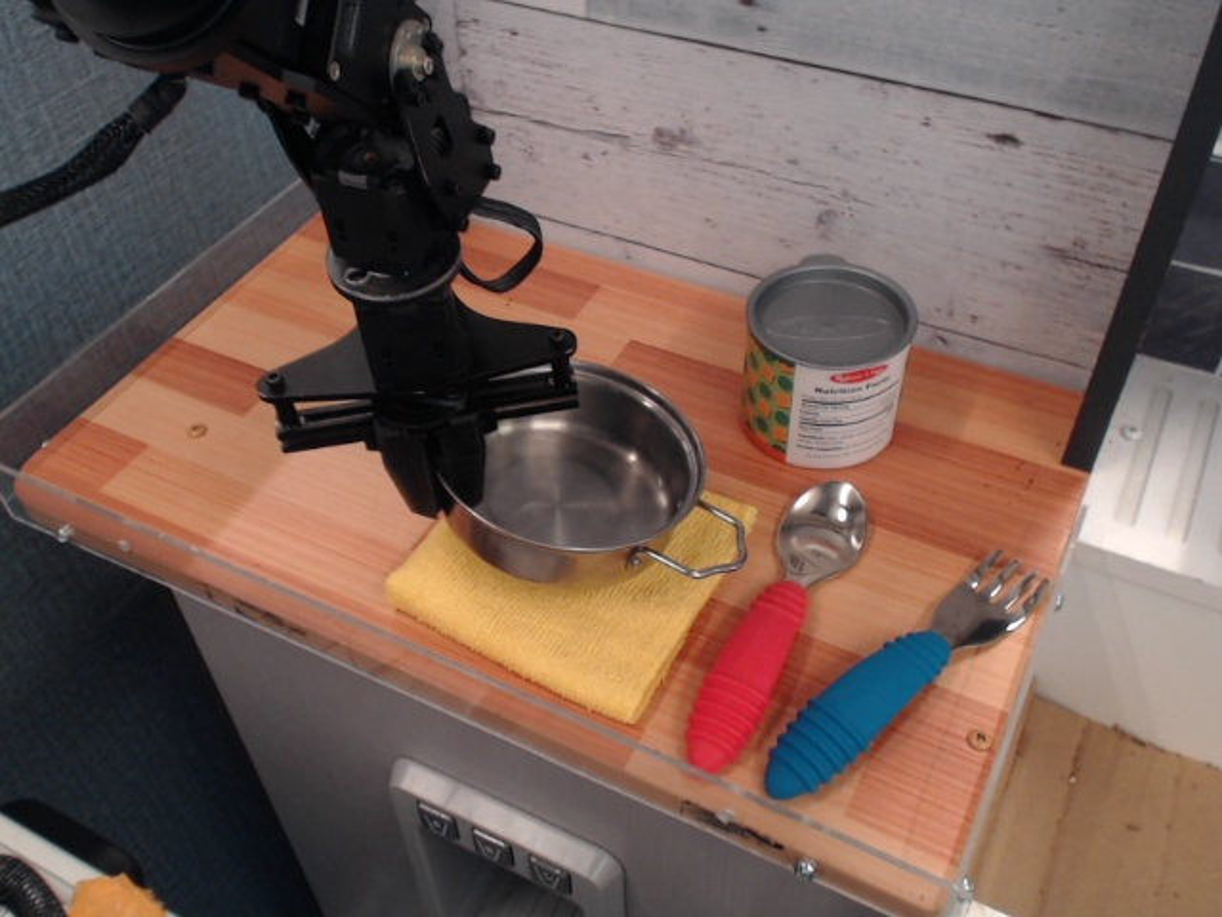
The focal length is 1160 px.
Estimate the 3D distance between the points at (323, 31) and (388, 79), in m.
0.027
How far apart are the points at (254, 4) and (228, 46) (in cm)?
1.9
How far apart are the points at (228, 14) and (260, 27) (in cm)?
2.6
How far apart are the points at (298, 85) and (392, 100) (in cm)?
3.5
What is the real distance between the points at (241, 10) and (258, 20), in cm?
2.4
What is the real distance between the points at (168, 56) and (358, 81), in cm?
5.8
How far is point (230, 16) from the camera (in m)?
0.217
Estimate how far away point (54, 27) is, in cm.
24.1
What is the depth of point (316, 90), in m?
0.261
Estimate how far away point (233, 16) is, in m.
0.218
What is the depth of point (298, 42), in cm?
26.0
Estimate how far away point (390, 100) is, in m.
0.288
